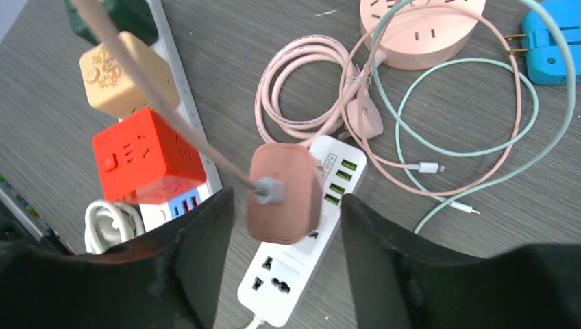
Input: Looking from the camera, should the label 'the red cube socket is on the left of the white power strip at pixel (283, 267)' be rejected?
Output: no
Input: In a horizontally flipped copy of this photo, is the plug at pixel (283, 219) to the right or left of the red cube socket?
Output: left
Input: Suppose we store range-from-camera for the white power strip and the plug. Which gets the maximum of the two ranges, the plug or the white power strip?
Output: the white power strip
